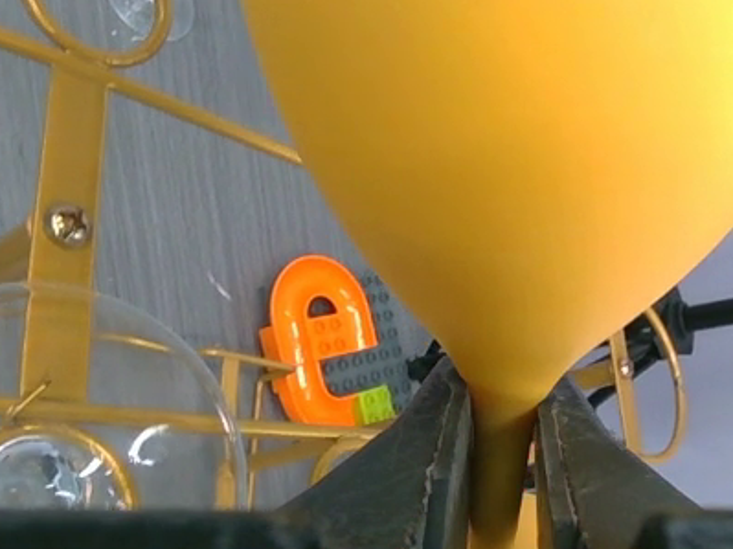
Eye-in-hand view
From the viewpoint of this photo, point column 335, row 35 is 78 millimetres away.
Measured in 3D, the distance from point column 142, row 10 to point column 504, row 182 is 591 millimetres.
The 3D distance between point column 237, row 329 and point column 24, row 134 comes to 184 millimetres.
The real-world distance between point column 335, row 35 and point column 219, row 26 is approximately 617 millimetres.
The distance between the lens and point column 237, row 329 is 605 millimetres.
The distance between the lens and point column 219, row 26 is 661 millimetres.
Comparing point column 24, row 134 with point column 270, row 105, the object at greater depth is point column 270, row 105.
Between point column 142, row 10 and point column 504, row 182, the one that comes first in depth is point column 504, row 182.
